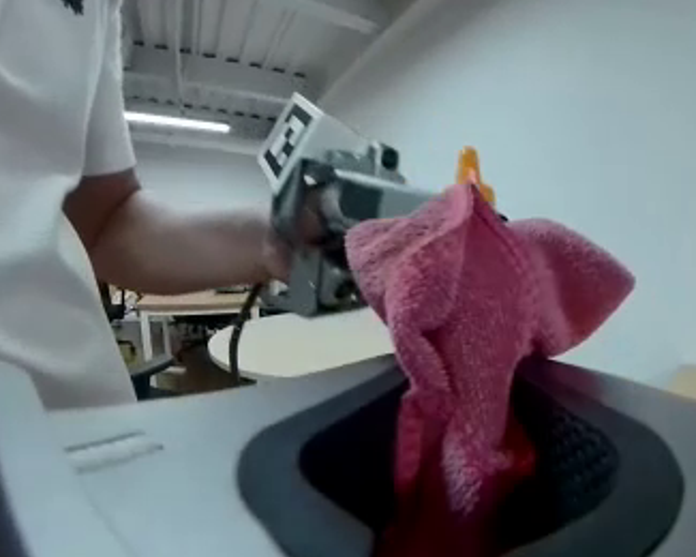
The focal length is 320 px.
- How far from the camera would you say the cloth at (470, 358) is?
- 0.088 m
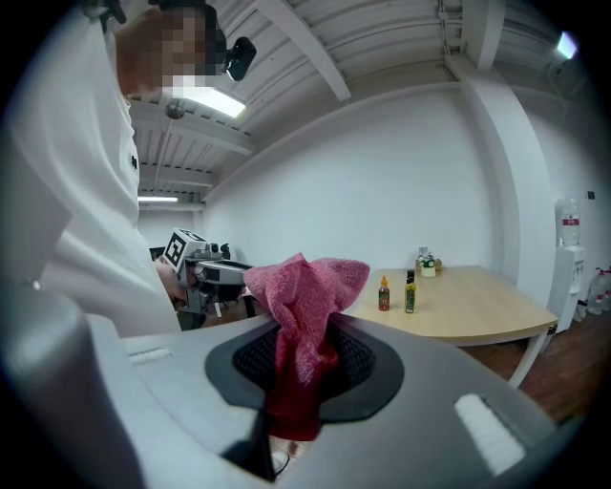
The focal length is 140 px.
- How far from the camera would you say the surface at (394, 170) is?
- 1.187 m
